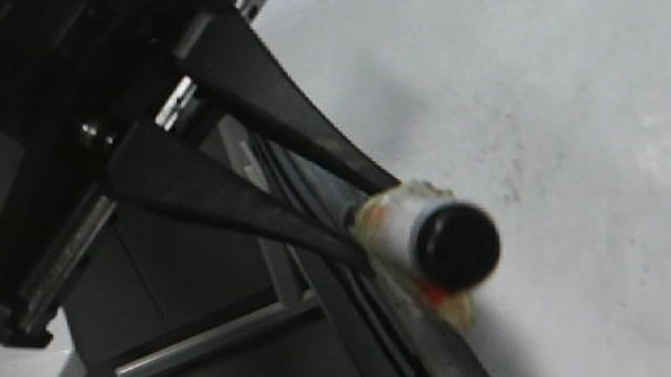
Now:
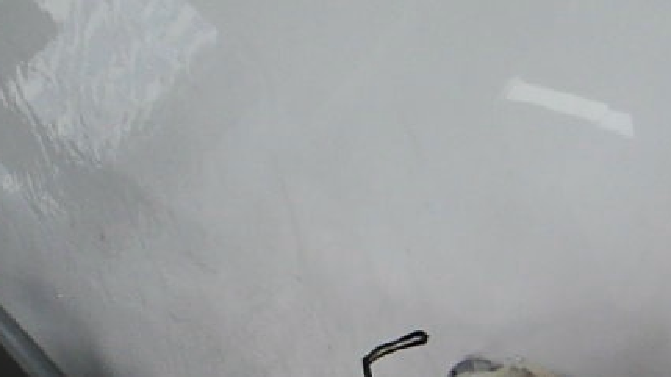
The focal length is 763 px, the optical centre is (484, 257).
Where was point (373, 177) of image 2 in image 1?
out of view
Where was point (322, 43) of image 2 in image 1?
out of view
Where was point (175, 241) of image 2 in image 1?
out of view
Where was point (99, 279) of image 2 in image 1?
out of view
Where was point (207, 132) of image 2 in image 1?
out of view
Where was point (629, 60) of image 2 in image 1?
out of view
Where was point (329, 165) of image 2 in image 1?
out of view
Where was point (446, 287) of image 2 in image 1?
out of view
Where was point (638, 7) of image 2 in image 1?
out of view
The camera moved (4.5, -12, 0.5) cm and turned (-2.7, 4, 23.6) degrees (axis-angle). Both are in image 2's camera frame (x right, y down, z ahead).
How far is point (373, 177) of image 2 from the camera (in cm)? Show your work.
Same point in image 1: out of view, so can't triangulate
Depth by eye ≈ 22.9 cm
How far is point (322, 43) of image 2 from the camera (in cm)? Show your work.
Same point in image 1: out of view, so can't triangulate
Depth by eye ≈ 23.4 cm
